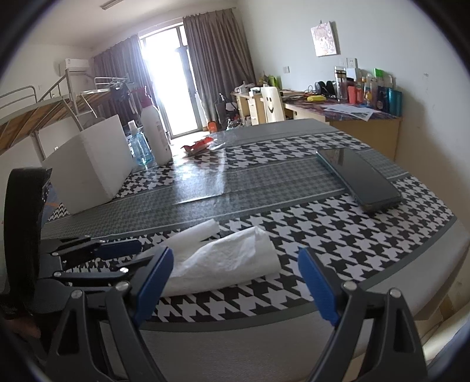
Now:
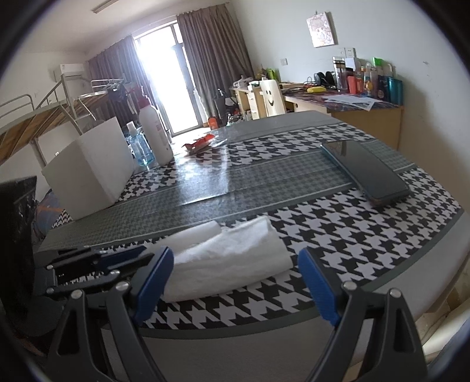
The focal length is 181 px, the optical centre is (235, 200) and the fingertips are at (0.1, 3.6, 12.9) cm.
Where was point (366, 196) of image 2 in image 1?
[357, 201]
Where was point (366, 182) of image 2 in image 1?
[359, 189]
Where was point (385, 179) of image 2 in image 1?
[378, 186]
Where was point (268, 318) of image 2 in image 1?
[256, 314]
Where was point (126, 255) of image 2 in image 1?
[123, 245]
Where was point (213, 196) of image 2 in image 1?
[209, 196]
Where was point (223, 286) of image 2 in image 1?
[214, 284]
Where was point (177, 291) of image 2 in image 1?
[170, 287]
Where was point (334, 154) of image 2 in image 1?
[329, 161]
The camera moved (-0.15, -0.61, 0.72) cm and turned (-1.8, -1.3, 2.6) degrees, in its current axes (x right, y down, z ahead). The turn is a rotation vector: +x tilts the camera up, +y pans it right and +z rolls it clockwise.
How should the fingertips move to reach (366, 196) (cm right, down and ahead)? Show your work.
In image 1: (357, 201)
Lens distortion: too large to triangulate
Estimated depth: about 16.8 cm
Right of the camera: about 15.1 cm
Down from the camera: about -0.4 cm
From the fingertips = (right, down, depth) - fingertips = (15.1, -0.4, 16.8) - (0.1, 3.6, 12.9) = (15.0, -4.0, 3.9) cm
If I closed now, would that point be between the fingertips? no
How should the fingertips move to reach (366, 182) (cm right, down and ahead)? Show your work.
In image 1: (359, 189)
Lens distortion: too large to triangulate
Estimated depth: about 17.7 cm
Right of the camera: about 16.0 cm
Down from the camera: about -2.1 cm
From the fingertips = (right, down, depth) - fingertips = (16.0, -2.1, 17.7) - (0.1, 3.6, 12.9) = (15.9, -5.7, 4.8) cm
If I closed now, would that point be between the fingertips? no
